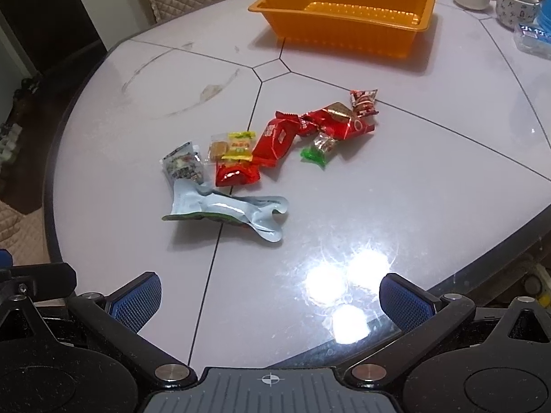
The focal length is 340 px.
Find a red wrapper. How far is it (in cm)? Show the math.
Location: (234, 173)
Endpoints: (216, 175), (259, 173)
Apparent size = sqrt((259 - 216)^2 + (175 - 173)^2) = 43 px
Physical size: about 4.6 cm
Depth = focal length * physical size / apparent size = 340 * 4.6 / 43 = 36.4 cm
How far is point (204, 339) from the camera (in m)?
0.272
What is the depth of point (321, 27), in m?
0.457
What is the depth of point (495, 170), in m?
0.308
